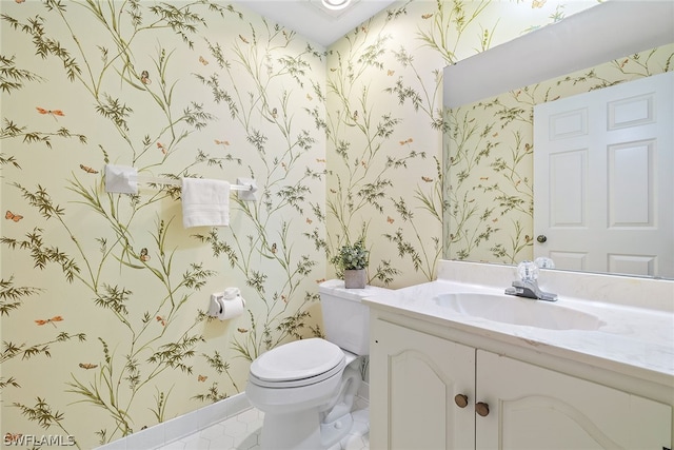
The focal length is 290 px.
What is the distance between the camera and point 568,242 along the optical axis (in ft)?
3.38

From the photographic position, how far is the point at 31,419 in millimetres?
1081

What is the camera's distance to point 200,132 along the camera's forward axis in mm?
1459

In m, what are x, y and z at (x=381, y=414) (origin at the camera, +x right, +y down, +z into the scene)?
(0.15, 0.63, 0.95)

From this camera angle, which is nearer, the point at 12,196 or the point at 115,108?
the point at 12,196

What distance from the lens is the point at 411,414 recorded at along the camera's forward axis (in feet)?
2.85

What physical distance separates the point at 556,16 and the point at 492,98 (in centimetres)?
32

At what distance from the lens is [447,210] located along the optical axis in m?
1.40

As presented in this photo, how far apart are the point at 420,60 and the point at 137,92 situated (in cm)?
135

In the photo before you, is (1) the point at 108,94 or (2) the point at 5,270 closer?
(2) the point at 5,270

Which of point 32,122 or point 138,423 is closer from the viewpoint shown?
point 32,122

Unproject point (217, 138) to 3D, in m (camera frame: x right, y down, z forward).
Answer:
(-0.63, -0.45, 1.51)

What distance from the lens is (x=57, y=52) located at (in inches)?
44.3

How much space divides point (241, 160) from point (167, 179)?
40 cm

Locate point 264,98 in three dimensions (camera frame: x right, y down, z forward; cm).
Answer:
(-42, -73, 168)

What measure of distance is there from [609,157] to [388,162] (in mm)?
911

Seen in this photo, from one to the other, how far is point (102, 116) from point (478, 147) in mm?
1624

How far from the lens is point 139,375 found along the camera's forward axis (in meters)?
1.30

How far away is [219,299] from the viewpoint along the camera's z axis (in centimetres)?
147

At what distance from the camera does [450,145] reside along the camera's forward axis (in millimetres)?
1392

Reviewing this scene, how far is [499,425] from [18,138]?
1.79m
